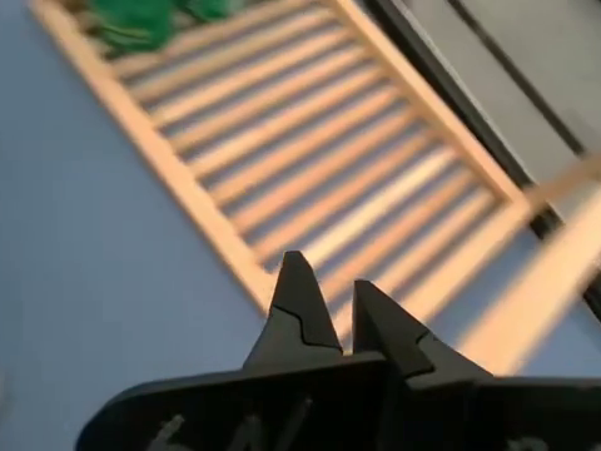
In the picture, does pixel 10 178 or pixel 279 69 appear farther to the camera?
pixel 279 69

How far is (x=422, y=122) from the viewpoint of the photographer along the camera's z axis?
37.9 centimetres

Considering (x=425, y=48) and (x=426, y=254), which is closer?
(x=426, y=254)

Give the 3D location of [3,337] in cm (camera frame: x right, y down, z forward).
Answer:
(-18.0, 6.8, 25.8)

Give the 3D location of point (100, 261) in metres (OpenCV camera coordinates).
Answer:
(-0.135, 0.024, 0.285)

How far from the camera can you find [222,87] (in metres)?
0.347

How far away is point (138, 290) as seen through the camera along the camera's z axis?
11.15 inches

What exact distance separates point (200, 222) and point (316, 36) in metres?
0.219

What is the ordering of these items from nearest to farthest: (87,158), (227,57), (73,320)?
(73,320) < (87,158) < (227,57)

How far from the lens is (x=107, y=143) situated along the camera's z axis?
316mm

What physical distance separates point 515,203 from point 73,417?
1.186 feet

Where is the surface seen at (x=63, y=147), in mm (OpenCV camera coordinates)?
(-172, -57, 308)

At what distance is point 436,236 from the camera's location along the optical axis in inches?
12.60

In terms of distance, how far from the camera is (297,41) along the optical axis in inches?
15.19

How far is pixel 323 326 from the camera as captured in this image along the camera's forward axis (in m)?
0.075

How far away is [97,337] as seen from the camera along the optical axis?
0.879ft

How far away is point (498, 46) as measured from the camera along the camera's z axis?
1675 mm

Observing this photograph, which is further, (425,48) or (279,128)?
(425,48)

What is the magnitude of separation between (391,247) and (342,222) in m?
0.043

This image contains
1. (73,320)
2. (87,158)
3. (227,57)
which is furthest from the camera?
(227,57)

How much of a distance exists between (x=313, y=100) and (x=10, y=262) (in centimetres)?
25.5

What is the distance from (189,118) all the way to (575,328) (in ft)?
1.230

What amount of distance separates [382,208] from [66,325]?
0.778 feet
